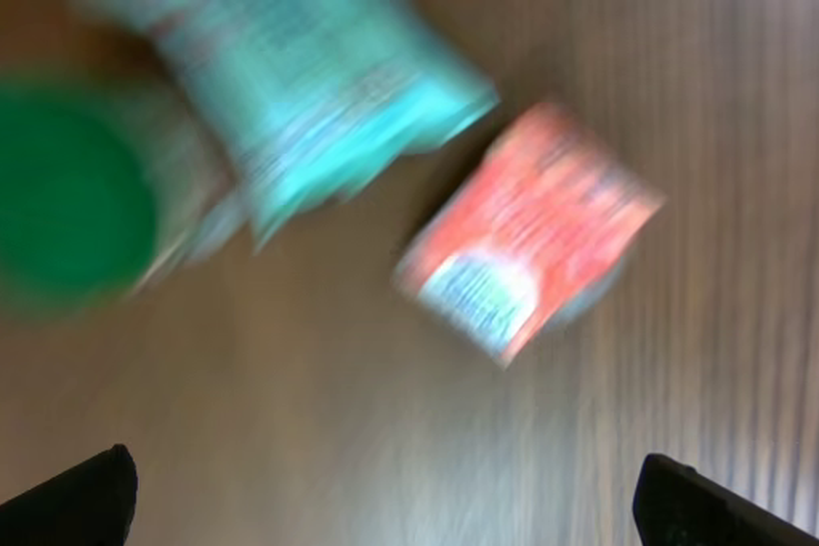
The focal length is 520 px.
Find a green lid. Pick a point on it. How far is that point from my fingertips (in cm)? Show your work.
Where the fingertips would meet: pixel (383, 477), depth ≈ 9.5 cm
Green lid: pixel (42, 191), depth ≈ 15.0 cm
Forward = object depth − fingertip depth = 15.0 − 9.5 = 5.5 cm
Right of the fingertips ≈ -9.9 cm
Down from the fingertips ≈ -6.2 cm
Total distance = √(forward² + right² + down²) = √(5.5² + (-9.9)² + (-6.2)²) = 12.9 cm
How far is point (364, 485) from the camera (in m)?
0.253
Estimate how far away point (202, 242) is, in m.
0.235
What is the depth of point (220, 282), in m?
0.239
